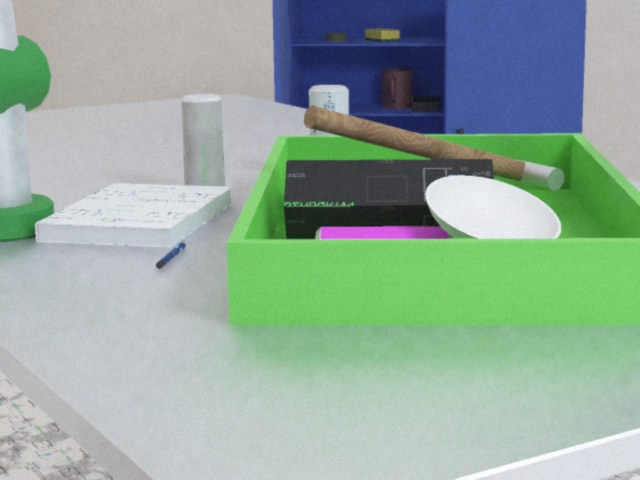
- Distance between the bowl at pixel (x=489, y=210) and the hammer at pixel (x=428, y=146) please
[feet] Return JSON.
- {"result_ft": 0.6}
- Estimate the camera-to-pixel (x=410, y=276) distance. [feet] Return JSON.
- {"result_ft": 3.7}
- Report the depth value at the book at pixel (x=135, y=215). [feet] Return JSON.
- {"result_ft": 4.9}
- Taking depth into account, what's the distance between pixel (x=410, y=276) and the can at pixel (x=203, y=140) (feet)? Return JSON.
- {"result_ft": 1.9}
